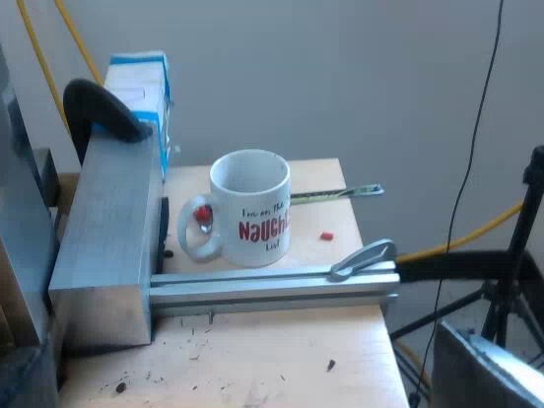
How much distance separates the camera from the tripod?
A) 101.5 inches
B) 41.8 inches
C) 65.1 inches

B) 41.8 inches

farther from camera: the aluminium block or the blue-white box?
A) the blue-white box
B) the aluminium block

A) the blue-white box

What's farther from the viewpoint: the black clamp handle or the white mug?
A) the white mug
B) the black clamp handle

B) the black clamp handle

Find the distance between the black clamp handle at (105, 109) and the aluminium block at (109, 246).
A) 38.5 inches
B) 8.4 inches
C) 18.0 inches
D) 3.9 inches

B) 8.4 inches

